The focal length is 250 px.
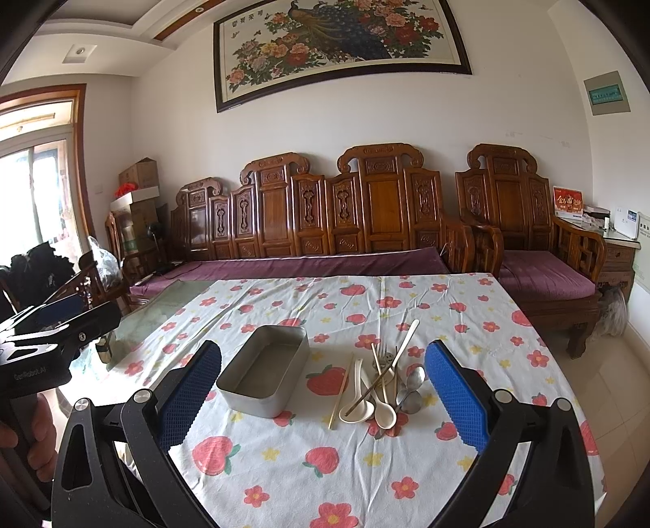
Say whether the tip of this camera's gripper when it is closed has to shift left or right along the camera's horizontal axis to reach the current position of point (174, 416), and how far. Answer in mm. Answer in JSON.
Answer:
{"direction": "left", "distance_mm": 55}

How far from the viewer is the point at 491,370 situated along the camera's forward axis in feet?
1.225

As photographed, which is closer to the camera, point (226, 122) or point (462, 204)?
point (462, 204)

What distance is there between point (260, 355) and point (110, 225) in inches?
77.03

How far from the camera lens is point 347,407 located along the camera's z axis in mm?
371

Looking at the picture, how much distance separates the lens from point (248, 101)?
4.661ft

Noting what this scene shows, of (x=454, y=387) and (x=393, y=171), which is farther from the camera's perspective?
(x=393, y=171)

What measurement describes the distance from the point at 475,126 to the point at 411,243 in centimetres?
87.9

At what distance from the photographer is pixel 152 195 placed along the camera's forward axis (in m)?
1.732

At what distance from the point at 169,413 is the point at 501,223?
5.323 ft

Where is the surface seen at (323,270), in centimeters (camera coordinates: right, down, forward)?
(0.0, -1.7, 127.5)

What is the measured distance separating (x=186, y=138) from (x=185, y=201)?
551 millimetres

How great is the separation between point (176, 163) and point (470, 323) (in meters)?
2.303

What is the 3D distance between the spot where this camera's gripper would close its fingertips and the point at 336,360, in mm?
392

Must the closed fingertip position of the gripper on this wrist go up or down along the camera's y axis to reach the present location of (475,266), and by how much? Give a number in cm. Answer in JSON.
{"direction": "up", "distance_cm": 6.5}

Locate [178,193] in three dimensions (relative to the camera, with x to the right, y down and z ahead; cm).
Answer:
(-124.4, -69.0, 180.5)

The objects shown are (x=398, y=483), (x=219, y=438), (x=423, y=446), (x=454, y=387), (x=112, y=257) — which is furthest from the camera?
(x=112, y=257)

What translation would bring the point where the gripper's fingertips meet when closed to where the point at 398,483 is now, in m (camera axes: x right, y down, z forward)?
(0.097, 0.236, 0.101)

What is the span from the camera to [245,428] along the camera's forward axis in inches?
13.56

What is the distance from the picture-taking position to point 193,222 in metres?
1.822

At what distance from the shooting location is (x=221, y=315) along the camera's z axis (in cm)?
72.6

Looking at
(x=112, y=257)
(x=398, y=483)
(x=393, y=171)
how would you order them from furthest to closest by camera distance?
(x=112, y=257), (x=393, y=171), (x=398, y=483)

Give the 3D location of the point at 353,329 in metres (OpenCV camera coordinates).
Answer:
(0.071, 0.132, 0.584)

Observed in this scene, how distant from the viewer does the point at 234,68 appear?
131.8cm

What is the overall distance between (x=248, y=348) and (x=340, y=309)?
281mm

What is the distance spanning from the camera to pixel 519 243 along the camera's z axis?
1167 mm
